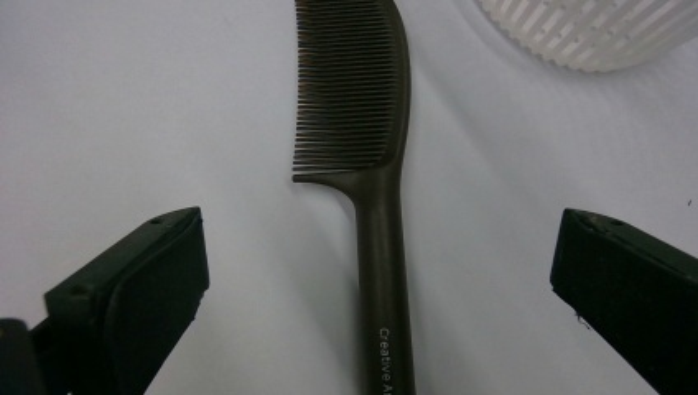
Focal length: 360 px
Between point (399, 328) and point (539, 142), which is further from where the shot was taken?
point (539, 142)

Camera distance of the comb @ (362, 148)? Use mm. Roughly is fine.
about 151 mm

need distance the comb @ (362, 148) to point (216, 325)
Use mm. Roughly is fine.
about 94 mm

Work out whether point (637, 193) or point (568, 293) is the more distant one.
point (637, 193)

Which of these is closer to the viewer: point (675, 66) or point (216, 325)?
point (216, 325)

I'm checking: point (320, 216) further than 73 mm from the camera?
yes

